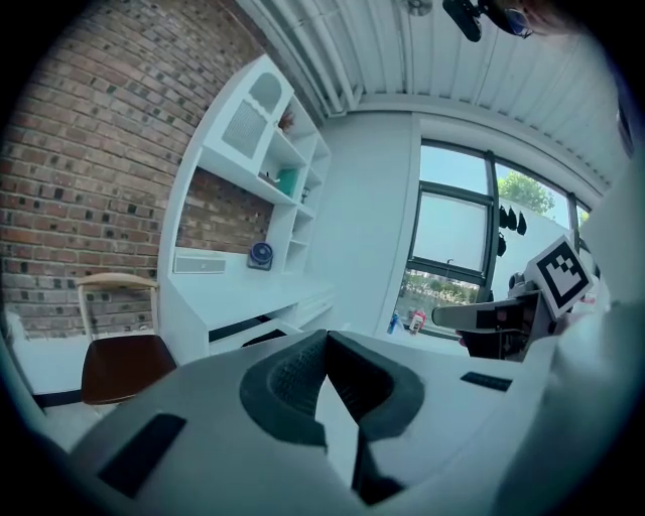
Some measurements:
> Is it more than 2.6 m from the camera to the surface at (x=321, y=202)? Write 1 for yes and 0 for no.
0
> How far into the scene is the surface at (x=353, y=281), counting from the camera (m)?
1.24
> At what distance from the camera does the surface at (x=368, y=325) appear (m)?
1.20
> Quick one: depth of the surface at (x=305, y=218) (m)?
1.28
> Distance from camera to the surface at (x=356, y=143): does it exceed 2 m? Write 1 for yes and 0 for no.
0
